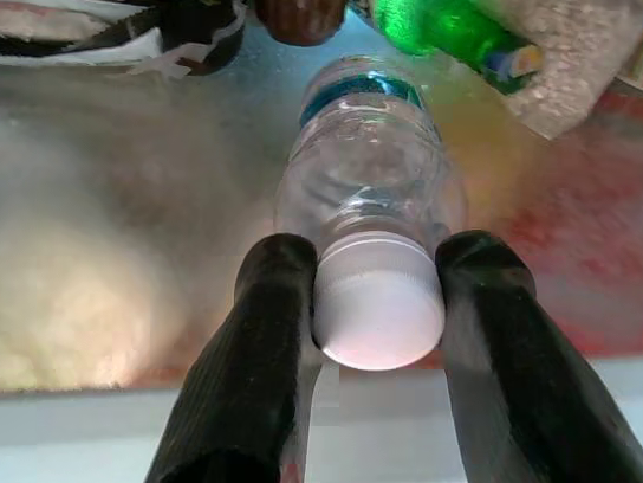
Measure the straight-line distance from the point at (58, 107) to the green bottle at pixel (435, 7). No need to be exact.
21cm
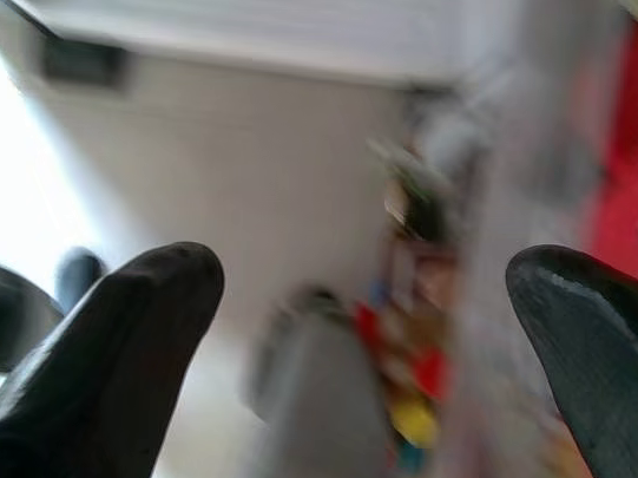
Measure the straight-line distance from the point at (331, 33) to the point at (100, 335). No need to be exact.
56cm
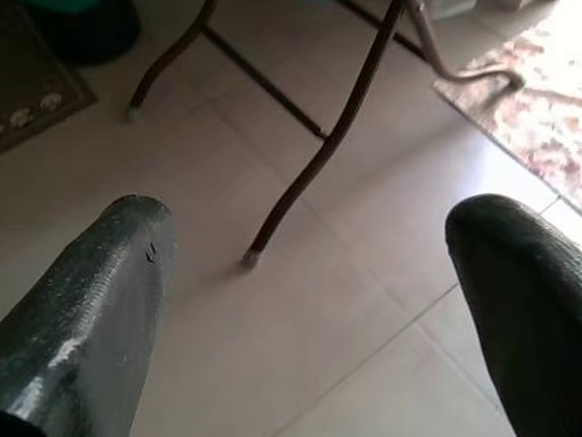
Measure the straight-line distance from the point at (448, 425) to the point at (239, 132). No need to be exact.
57cm
